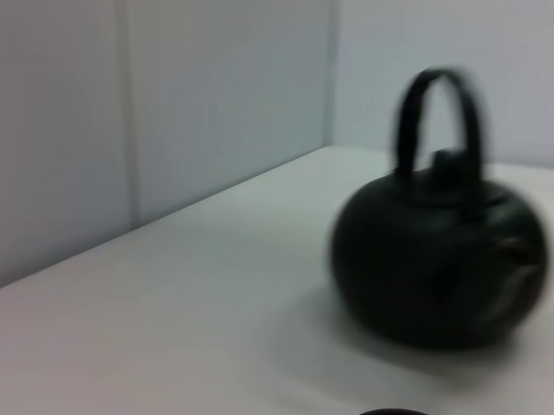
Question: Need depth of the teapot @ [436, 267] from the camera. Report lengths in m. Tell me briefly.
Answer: 0.292 metres.

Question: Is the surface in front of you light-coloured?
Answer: Yes, it's whitish.

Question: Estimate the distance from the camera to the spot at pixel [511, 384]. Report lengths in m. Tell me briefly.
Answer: 0.302 metres.

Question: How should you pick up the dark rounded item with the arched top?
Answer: Grip it firmly by the arched handle and keep it upright as you lift, in case there is liquid inside.

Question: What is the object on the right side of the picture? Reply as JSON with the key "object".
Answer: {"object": "kettle"}

